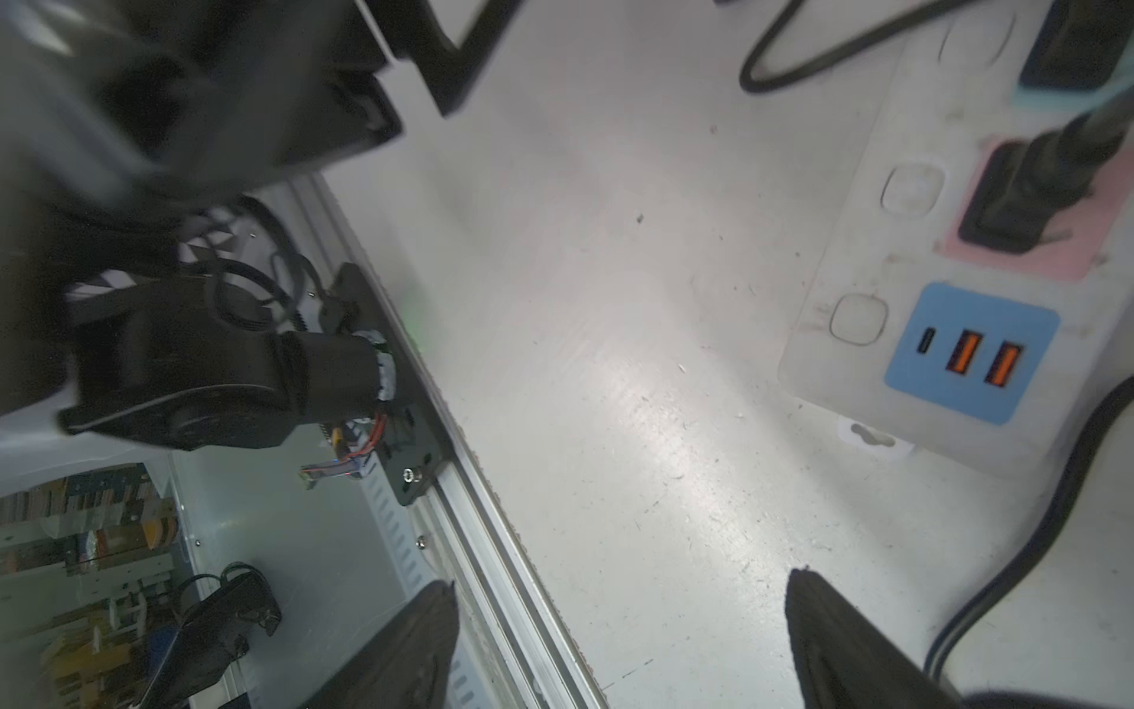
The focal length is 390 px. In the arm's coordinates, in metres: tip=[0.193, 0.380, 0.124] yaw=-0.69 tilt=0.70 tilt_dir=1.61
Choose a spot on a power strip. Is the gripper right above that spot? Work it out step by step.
Power strip: at (990, 412)
Spot straight below the gripper: (710, 488)
Gap right in the picture: about 0.090 m
Gap up in the picture: about 0.040 m
Picture right, in the arm's axes = (cos(yaw), sin(yaw)) = (cos(-0.69), sin(-0.69)) = (0.771, -0.637)
Picture up, in the arm's axes = (-sin(yaw), cos(yaw)) = (0.637, 0.771)
Move = gap right * picture right + gap up * picture up = 0.090 * (0.771, -0.637) + 0.040 * (0.637, 0.771) = (0.095, -0.026) m
New position = tip + move = (0.193, 0.380) + (0.095, -0.026) = (0.288, 0.354) m
Length of the move = sqrt(0.095^2 + (-0.026)^2) = 0.098 m
Lined up (within 0.02 m)? 0.098 >= 0.02, so no
